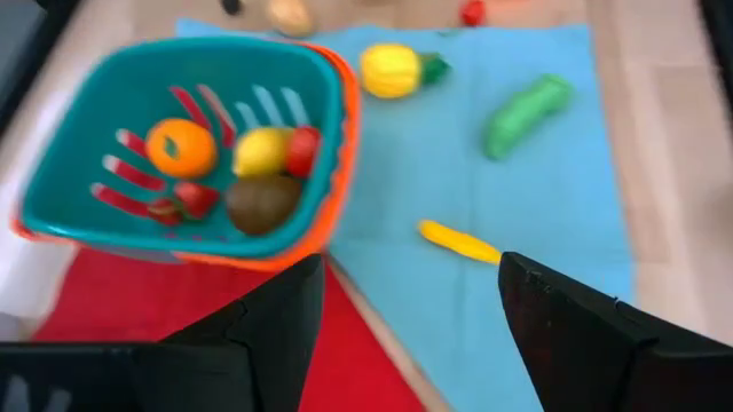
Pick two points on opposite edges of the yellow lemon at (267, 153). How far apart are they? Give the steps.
Physical span ≈ 4.3 cm
Edge pixels: (234, 153), (286, 153)
Apparent span = 286 - 234 = 52 px
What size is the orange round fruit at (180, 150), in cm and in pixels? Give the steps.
Physical span ≈ 5.0 cm
Edge pixels: (180, 119), (180, 177)
Apparent span = 177 - 119 = 58 px
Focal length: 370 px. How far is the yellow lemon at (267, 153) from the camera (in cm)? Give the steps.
Depth = focal length · physical span / apparent span = 370 · 4.3 / 52 = 30.6 cm
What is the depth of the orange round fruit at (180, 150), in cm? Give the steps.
Depth = focal length · physical span / apparent span = 370 · 5.0 / 58 = 31.9 cm
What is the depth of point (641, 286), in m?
0.258
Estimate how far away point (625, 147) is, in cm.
30.2
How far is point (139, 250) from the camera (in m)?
0.221
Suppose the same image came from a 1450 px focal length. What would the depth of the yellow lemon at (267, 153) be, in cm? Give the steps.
Depth = focal length · physical span / apparent span = 1450 · 4.3 / 52 = 119.9 cm
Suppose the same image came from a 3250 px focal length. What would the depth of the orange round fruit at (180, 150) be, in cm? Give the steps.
Depth = focal length · physical span / apparent span = 3250 · 5.0 / 58 = 280.2 cm
